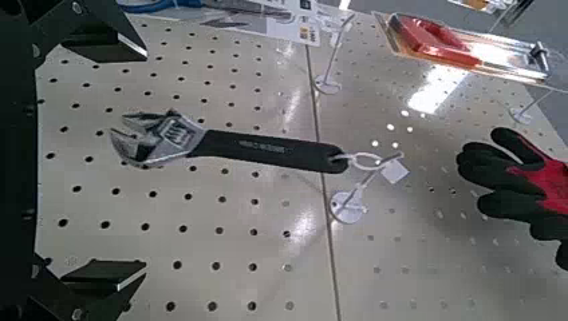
The spot at (x=316, y=20) is how far from the camera?
Answer: The camera's distance to the spot at (x=316, y=20) comes out to 295 millimetres.
Quick one: depth of the spot at (x=82, y=83)?
Answer: The camera is separated from the spot at (x=82, y=83) by 289 millimetres.
Please report the distance between the lens and the black wrench at pixel (x=268, y=150).
Answer: In this image, the depth of the black wrench at pixel (x=268, y=150) is roughly 187 millimetres.
how much behind the spot at (x=328, y=169) is the spot at (x=302, y=213)
Answer: Taking the spot at (x=328, y=169) as the reference, the spot at (x=302, y=213) is farther away by 73 millimetres.
Depth to the spot at (x=52, y=182), please.
Answer: The z-distance from the camera to the spot at (x=52, y=182) is 230 millimetres.
